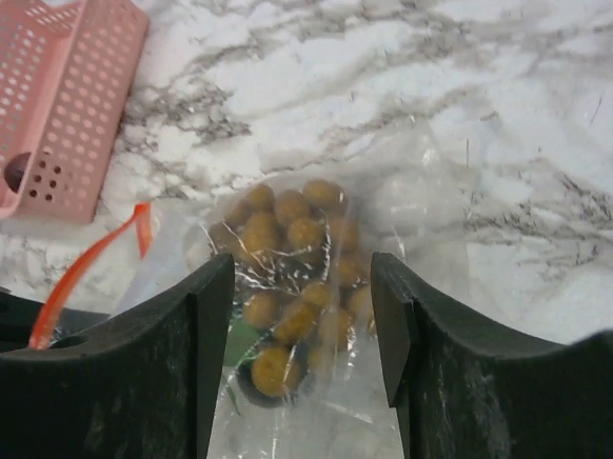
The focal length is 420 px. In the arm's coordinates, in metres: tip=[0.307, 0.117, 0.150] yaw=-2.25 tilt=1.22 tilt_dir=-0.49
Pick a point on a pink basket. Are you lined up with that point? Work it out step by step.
Pink basket: at (77, 112)
Going straight down, the gripper lands at: (408, 292)
Offset right in the picture ≈ -0.323 m
Offset up in the picture ≈ 0.198 m
Picture right, in the arm's axes = (cos(yaw), sin(yaw)) = (cos(-2.25), sin(-2.25)) = (-0.628, -0.778)
Picture up, in the arm's axes = (-sin(yaw), cos(yaw)) = (0.778, -0.628)
Move = offset right · picture right + offset up · picture up = -0.323 · (-0.628, -0.778) + 0.198 · (0.778, -0.628) = (0.357, 0.127) m
New position = tip + move = (0.307, 0.117) + (0.357, 0.127) = (0.664, 0.244) m
Distance to move = √(0.357² + 0.127²) = 0.379 m
Lined up (within 0.02 m)? 0.379 ≥ 0.02, so no
